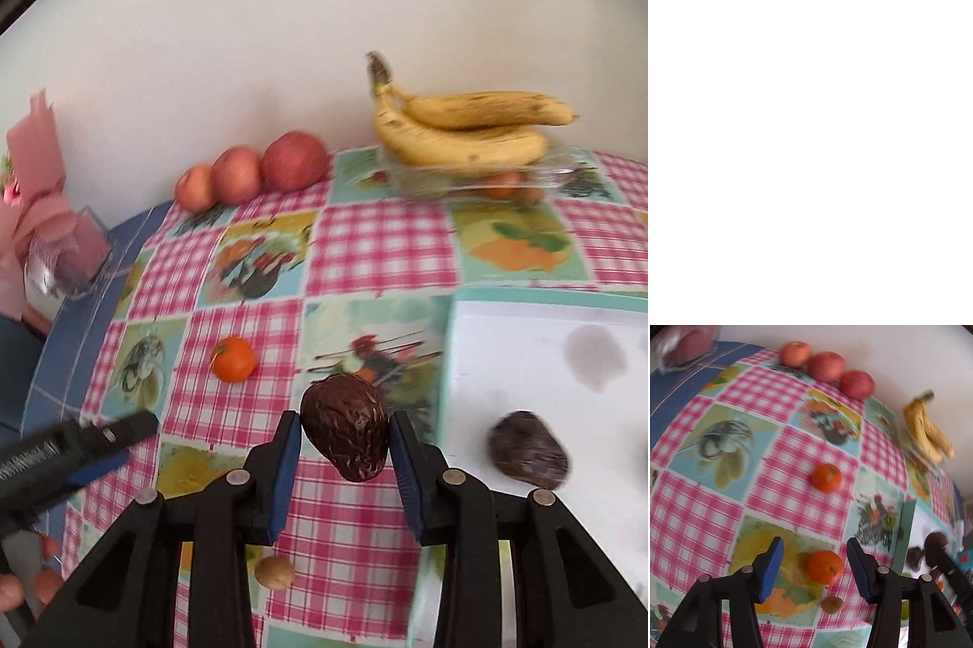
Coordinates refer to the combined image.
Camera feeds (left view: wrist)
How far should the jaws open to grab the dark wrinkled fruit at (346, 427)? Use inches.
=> 1.2
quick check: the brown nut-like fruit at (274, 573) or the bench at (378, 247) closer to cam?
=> brown nut-like fruit
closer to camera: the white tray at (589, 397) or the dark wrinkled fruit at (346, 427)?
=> dark wrinkled fruit
